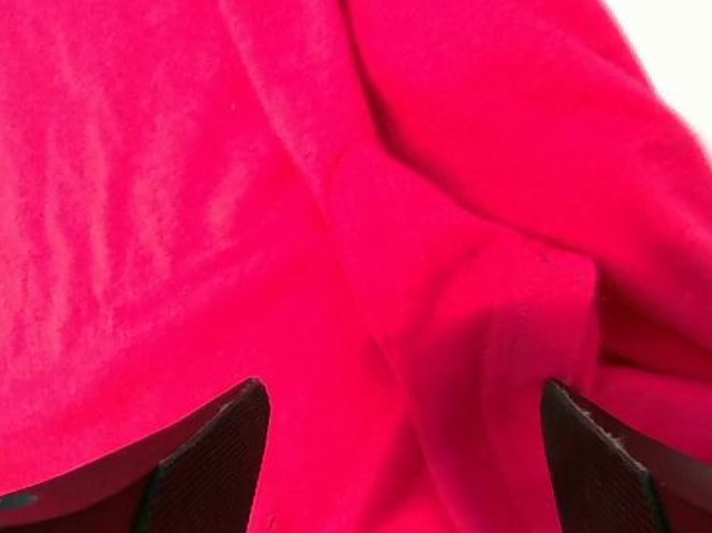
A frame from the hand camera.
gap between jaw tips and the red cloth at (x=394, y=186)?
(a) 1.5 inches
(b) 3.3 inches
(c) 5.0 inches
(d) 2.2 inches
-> d
